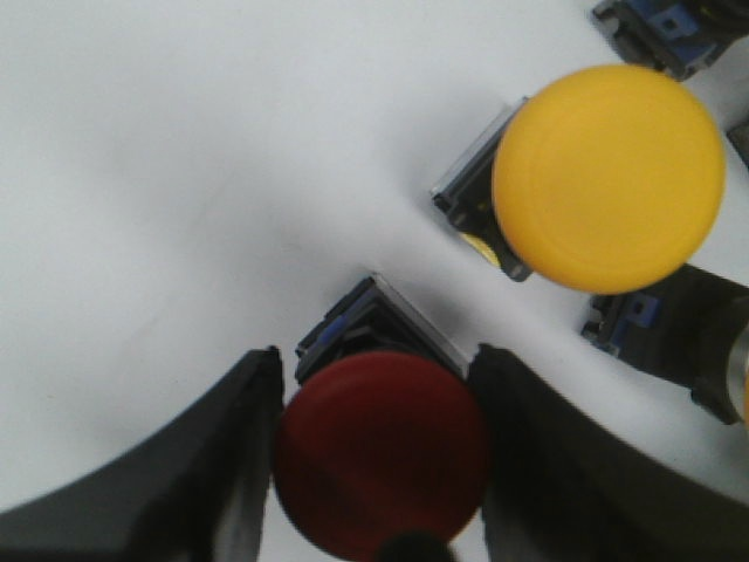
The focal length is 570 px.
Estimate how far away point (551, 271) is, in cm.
9.9
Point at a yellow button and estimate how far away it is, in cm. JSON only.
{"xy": [610, 164], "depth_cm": 9.6}
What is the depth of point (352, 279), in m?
0.173
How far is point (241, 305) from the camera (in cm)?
17.2
